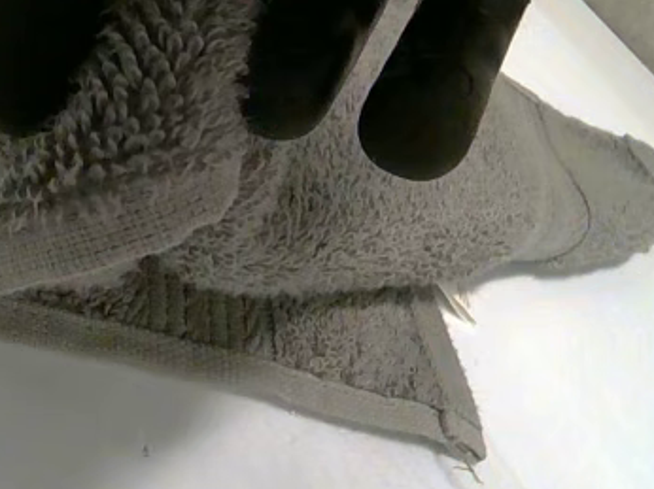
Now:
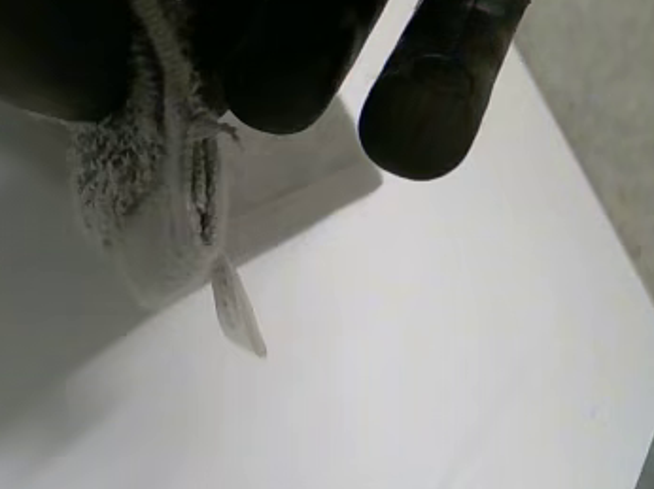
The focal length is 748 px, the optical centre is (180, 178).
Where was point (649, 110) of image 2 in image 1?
out of view
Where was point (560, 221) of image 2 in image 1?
out of view
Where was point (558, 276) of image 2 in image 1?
out of view
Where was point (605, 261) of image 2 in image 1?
out of view
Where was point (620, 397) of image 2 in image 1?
out of view
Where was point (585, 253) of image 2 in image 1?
out of view
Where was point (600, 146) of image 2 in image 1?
out of view
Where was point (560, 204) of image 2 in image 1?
out of view
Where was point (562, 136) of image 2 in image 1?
out of view
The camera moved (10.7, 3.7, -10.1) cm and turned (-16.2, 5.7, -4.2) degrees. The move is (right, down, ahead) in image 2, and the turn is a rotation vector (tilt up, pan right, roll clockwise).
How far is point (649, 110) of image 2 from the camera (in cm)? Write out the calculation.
Same point in image 1: out of view, so can't triangulate
Depth ≈ 64.9 cm
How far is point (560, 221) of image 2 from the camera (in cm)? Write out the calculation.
Same point in image 1: out of view, so can't triangulate
Depth ≈ 62.3 cm
